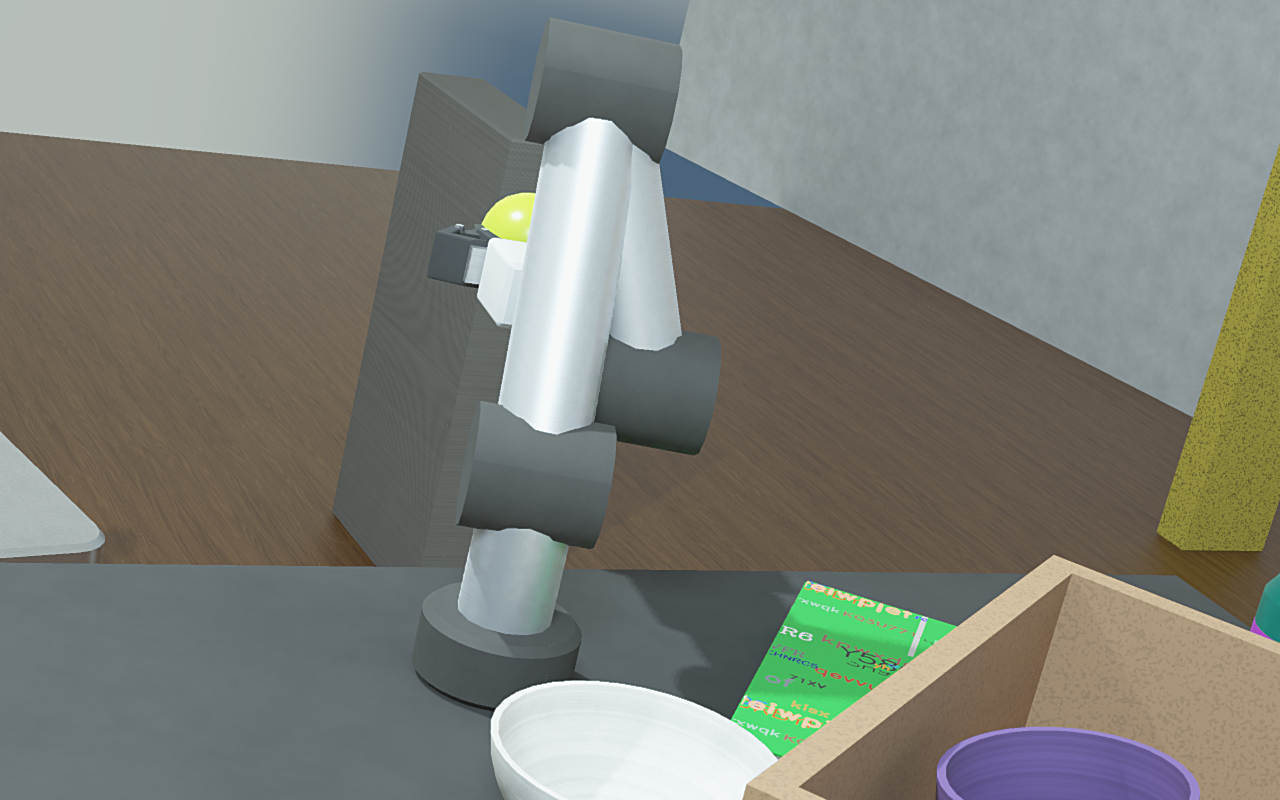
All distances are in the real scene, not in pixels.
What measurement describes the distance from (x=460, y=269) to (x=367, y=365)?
7.177ft

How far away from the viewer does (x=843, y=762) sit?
0.782m

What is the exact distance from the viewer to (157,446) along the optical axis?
369.1 centimetres

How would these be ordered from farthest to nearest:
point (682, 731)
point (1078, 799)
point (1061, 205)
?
1. point (1061, 205)
2. point (682, 731)
3. point (1078, 799)

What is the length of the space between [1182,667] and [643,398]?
30.3 cm

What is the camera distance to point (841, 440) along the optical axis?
14.676 feet

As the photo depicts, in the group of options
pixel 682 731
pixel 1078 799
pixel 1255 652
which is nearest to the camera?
pixel 1078 799

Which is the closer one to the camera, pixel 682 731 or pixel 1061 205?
pixel 682 731

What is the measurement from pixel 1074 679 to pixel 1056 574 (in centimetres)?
4.8

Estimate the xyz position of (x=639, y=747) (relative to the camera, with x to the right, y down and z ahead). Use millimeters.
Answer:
(0, 156, 1075)

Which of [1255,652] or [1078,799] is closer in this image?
[1078,799]

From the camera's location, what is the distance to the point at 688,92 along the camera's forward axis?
644.0cm

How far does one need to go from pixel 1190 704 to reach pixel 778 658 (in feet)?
0.874

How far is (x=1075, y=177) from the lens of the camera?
5.404 meters

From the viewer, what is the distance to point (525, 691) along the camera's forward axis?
104.8 centimetres

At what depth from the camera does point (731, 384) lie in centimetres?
464.7

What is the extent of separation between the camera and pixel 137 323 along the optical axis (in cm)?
420.5

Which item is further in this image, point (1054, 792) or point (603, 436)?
point (603, 436)

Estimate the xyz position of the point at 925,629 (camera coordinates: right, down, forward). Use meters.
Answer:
(0.151, 0.121, 1.268)

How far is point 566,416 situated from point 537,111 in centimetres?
14.5

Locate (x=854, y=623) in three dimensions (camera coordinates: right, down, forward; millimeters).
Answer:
(112, 117, 1253)

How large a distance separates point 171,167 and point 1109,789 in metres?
4.562

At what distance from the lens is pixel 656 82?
113.0cm
